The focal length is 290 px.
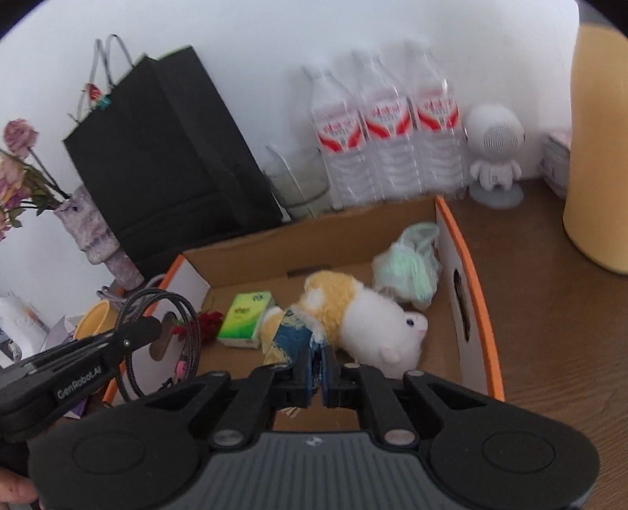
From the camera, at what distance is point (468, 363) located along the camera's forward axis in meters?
0.188

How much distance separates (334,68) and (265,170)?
0.573 ft

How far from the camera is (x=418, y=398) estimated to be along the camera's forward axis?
0.075 m

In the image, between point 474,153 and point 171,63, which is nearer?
point 171,63

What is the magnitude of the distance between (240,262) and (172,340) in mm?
132

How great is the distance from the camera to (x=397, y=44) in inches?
10.18

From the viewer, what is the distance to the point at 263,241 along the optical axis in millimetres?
333

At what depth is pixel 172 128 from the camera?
271mm

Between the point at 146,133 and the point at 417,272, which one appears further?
the point at 146,133

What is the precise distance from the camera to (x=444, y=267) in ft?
0.865

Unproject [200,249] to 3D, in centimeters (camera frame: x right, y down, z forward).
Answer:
(-14.9, -4.4, 35.7)

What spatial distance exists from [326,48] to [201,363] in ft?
1.374

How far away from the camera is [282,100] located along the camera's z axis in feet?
1.129

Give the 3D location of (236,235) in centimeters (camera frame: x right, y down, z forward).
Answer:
(-10.6, -6.3, 37.8)

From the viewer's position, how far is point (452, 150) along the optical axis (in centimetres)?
31.2

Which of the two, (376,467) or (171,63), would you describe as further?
(171,63)

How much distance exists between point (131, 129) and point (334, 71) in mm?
266
